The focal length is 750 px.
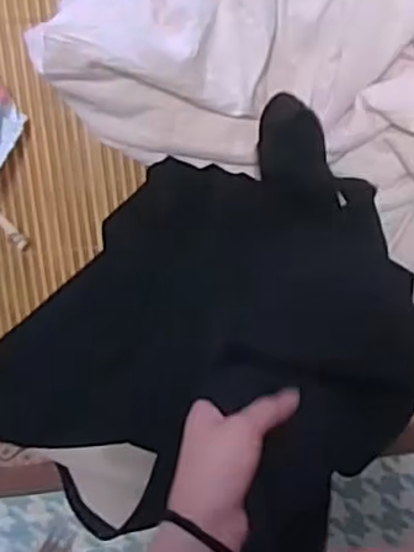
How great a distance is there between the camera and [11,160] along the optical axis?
0.67 metres

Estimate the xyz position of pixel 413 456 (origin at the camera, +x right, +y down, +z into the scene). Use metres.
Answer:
(0.197, 0.173, 0.697)

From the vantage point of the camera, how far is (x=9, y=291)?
2.269 ft

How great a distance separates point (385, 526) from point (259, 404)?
11.56 inches

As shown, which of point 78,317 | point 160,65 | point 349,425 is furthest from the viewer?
point 78,317

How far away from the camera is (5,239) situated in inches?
26.95

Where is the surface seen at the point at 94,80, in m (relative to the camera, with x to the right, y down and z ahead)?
(-0.086, -0.151, 0.599)

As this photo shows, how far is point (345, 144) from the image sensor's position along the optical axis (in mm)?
608

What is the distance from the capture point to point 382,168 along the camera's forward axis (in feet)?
2.08

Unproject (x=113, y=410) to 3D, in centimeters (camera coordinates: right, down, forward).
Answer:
(-7.9, 11.7, 65.6)

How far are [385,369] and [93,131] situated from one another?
1.036 feet

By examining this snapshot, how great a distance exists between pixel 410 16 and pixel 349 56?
0.188 feet

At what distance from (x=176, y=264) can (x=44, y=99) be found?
0.18m

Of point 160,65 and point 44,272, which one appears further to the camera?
point 44,272

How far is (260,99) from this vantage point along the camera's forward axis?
0.61 meters

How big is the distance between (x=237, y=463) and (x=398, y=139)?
12.07 inches

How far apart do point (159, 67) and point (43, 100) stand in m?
0.14

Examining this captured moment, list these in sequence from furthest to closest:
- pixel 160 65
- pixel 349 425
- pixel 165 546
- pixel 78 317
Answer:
pixel 78 317, pixel 160 65, pixel 349 425, pixel 165 546

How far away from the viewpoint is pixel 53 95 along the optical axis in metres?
0.66

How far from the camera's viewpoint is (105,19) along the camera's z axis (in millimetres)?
575

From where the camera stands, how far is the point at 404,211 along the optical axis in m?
0.64

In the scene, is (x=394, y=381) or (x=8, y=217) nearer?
(x=394, y=381)

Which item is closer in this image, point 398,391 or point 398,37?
point 398,391
